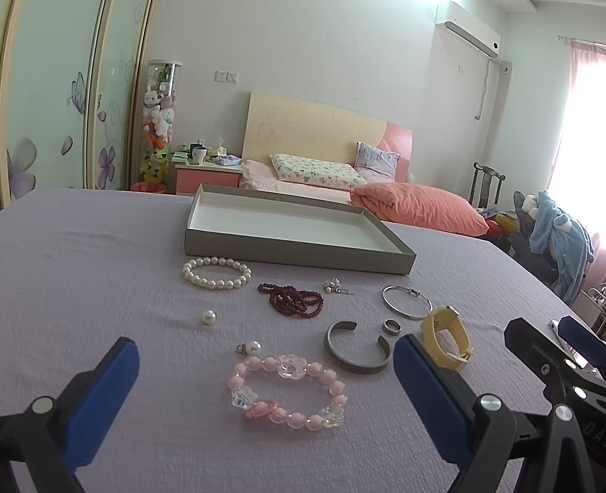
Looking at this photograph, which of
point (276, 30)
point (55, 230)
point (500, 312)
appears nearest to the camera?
point (55, 230)

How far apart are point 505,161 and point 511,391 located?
10.700ft

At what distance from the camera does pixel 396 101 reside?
8.061 ft

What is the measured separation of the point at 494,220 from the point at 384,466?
2.71 m

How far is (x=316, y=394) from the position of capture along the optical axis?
0.22 m

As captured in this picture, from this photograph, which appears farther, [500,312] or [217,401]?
[500,312]

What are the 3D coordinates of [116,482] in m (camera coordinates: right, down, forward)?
(-0.102, 0.137, 0.111)

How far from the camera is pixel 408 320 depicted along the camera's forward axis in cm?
34.2

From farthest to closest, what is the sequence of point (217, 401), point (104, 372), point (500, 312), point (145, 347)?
point (500, 312) > point (145, 347) > point (217, 401) > point (104, 372)

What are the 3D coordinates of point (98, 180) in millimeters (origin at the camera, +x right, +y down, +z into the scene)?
(-1151, -391, 1436)

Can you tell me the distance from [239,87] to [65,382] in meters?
2.35

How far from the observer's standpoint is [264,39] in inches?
76.99

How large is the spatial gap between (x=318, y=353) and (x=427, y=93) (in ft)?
9.74

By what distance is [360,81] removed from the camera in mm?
2304

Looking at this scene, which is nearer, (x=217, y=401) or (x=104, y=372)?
(x=104, y=372)

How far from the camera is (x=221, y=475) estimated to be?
0.14 meters

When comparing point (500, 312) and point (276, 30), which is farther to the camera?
point (276, 30)

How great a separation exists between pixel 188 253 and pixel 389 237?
333 mm

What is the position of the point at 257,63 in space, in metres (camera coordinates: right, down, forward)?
(-0.310, -1.410, 2.034)

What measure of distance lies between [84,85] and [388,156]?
2.27 metres

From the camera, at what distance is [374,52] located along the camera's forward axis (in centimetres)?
220.7

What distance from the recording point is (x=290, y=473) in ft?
0.50

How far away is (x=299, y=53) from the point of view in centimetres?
207.7
